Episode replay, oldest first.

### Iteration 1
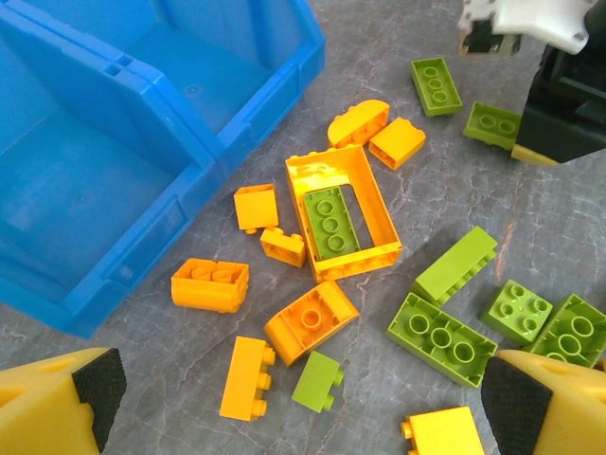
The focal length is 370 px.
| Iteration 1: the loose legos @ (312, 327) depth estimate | 25 centimetres. |

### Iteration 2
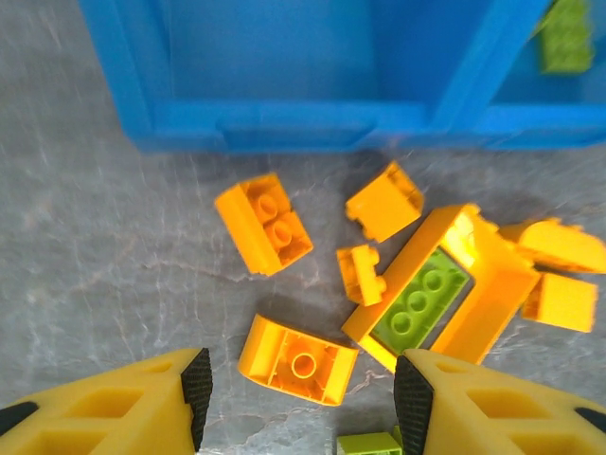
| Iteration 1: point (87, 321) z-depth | 24 centimetres. |

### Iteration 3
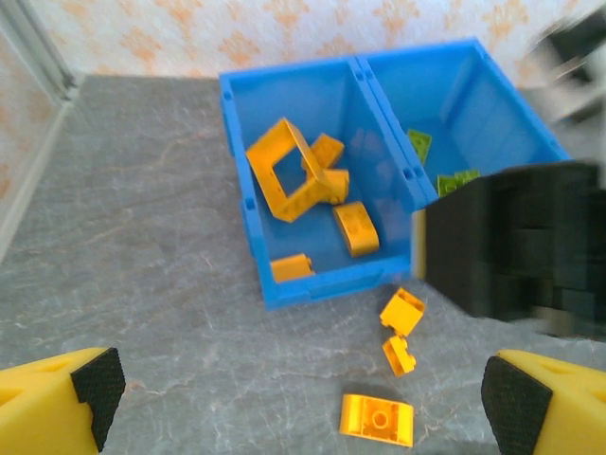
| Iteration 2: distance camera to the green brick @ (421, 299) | 22 centimetres. |
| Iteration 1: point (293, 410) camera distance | 25 centimetres. |
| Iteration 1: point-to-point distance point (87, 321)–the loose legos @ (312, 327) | 15 centimetres. |
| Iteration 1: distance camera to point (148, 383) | 26 centimetres. |
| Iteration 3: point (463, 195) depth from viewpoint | 16 centimetres. |
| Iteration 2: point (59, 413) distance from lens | 6 centimetres. |
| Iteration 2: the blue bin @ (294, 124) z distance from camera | 17 centimetres. |
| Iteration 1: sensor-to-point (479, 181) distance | 32 centimetres. |
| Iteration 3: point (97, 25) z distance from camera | 51 centimetres. |
